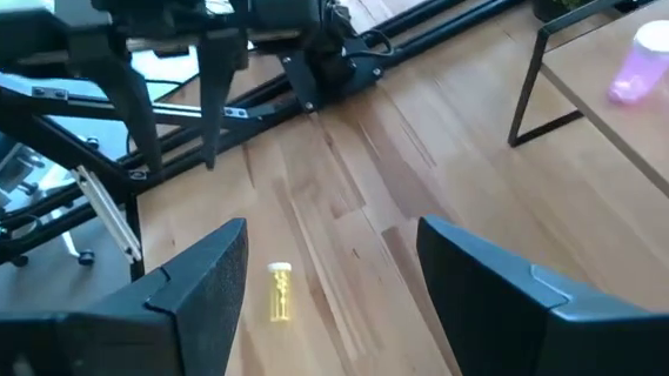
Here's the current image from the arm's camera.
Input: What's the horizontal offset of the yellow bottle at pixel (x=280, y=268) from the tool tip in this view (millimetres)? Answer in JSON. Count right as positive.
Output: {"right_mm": -38}
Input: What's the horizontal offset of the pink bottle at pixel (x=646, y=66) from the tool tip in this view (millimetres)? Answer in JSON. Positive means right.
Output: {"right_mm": 218}
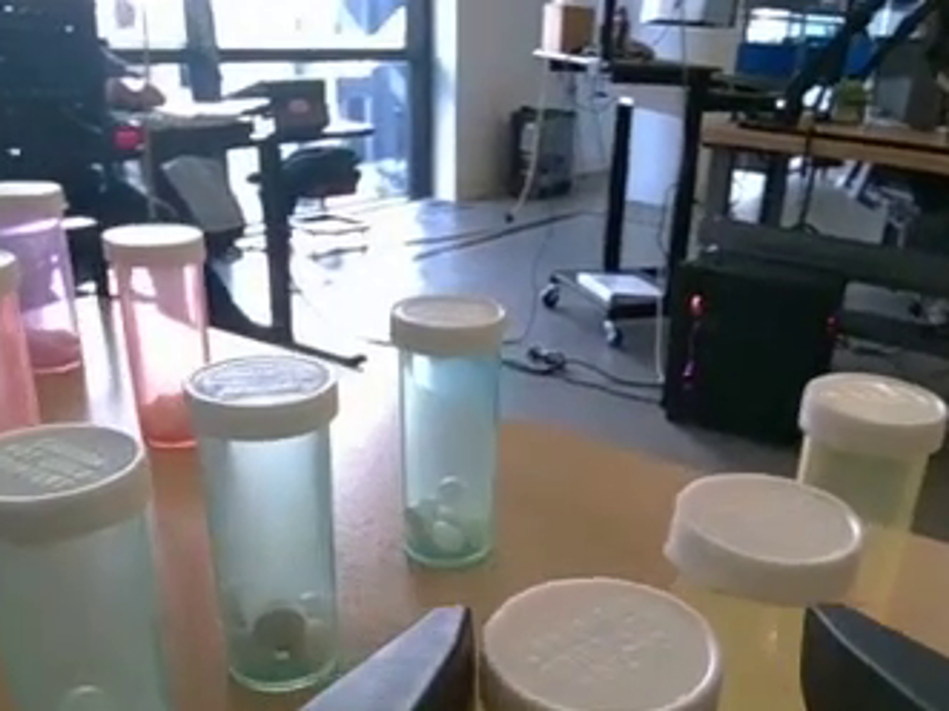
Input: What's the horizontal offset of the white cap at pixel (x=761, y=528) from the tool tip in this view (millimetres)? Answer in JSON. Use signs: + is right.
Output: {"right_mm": 17}
